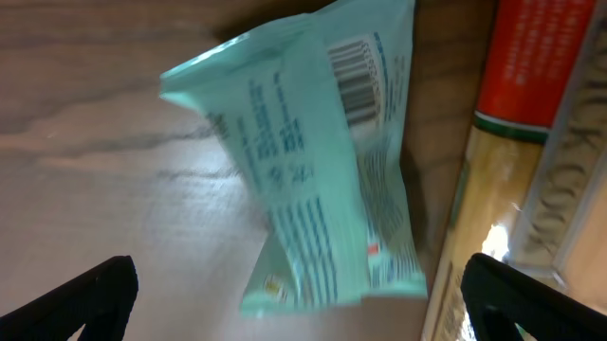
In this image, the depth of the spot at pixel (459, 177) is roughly 0.132 m.
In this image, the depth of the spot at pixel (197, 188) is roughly 0.152 m.
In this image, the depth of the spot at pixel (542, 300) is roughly 0.065 m.
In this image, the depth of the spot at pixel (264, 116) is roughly 0.093 m.
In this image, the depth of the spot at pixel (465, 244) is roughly 0.123 m.
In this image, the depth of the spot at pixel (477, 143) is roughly 0.109 m.
